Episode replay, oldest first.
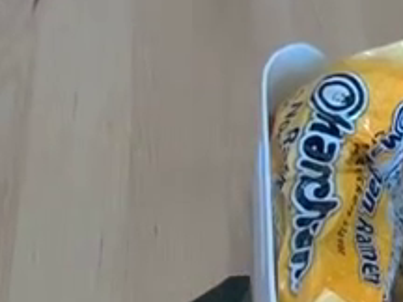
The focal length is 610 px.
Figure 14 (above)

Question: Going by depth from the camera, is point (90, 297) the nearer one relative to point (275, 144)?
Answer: no

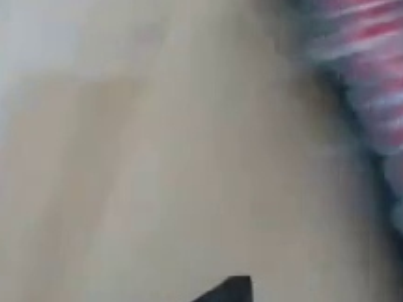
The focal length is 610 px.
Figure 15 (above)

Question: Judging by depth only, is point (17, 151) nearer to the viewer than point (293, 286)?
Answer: no

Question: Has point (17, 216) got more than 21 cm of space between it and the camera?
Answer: no

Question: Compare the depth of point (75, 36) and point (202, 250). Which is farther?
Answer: point (75, 36)

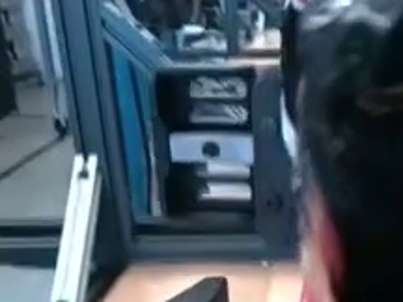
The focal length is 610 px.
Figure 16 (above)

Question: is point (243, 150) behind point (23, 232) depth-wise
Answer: no

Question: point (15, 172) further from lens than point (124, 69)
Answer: yes

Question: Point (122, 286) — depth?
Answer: 55.8 cm

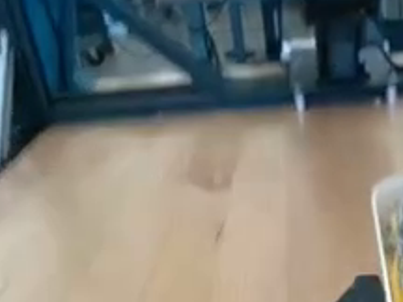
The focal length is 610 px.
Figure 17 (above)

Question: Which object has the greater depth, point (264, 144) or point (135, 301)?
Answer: point (264, 144)

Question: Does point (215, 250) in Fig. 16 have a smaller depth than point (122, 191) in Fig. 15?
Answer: no

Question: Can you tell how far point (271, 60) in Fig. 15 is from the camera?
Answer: 17.4 cm

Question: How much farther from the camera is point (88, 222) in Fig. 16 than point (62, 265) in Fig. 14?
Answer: 26.1 cm

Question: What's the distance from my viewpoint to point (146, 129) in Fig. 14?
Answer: 32.8 cm

